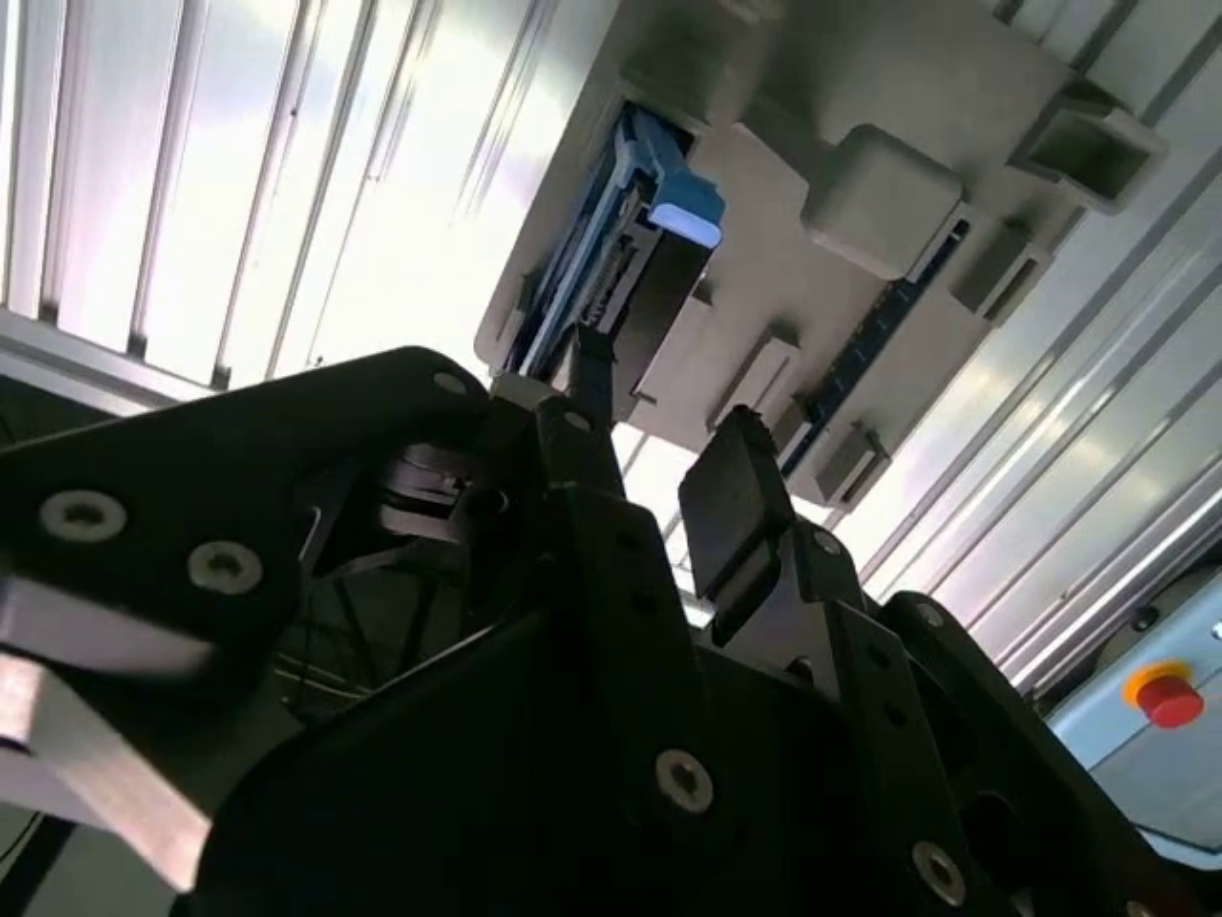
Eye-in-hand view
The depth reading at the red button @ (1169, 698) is 40.7 cm.
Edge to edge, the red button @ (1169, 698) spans 2.7 cm.
